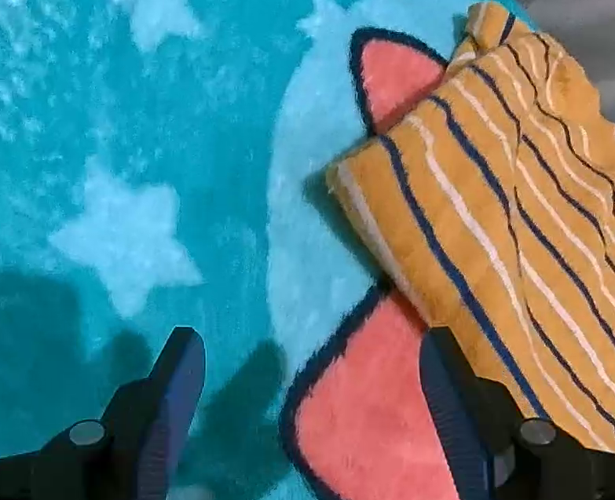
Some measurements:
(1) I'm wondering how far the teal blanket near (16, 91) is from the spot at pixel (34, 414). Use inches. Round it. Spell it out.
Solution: five inches
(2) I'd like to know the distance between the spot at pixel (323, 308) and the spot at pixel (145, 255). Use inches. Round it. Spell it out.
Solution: three inches
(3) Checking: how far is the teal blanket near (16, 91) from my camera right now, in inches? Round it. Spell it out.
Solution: six inches
